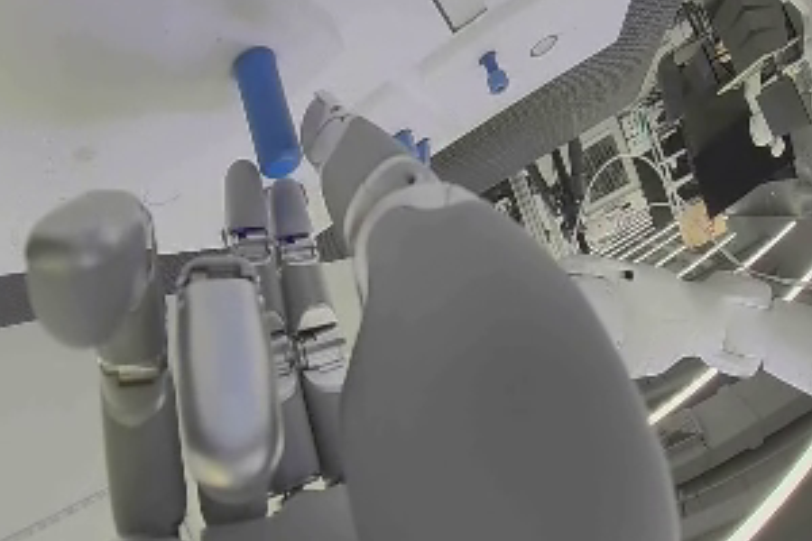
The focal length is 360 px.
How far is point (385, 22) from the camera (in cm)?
15.6
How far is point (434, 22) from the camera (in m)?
0.168
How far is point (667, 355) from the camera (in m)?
0.355
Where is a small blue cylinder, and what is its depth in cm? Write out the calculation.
Location: (272, 128)
Opposite edges: (250, 50), (284, 173)
Span in pixels = √((284 - 250)² + (173 - 50)²) = 128 px
Actual span ≈ 4.2 cm
Depth = focal length · actual span / span in pixels = 360 · 4.2 / 128 = 11.8 cm
